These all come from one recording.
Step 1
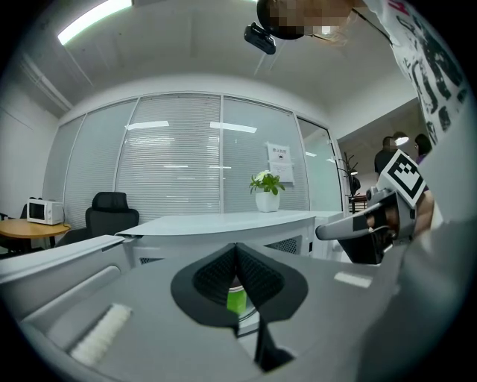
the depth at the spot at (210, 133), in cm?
Around 107.9 cm.
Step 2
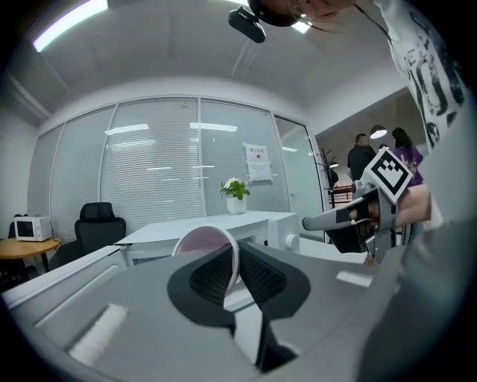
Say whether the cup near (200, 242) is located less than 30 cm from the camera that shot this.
yes
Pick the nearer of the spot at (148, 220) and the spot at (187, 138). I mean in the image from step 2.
The spot at (148, 220).
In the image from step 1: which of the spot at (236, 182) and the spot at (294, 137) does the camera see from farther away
I'd go with the spot at (294, 137).
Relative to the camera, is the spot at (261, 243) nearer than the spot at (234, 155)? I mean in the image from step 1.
yes
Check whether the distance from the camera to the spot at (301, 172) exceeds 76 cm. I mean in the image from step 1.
yes
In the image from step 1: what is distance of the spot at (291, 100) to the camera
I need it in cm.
Close to 151.9 cm.
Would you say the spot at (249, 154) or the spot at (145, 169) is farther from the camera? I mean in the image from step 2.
Farther: the spot at (249, 154)
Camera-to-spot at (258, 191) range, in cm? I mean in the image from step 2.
Roughly 129.1 cm from the viewpoint.
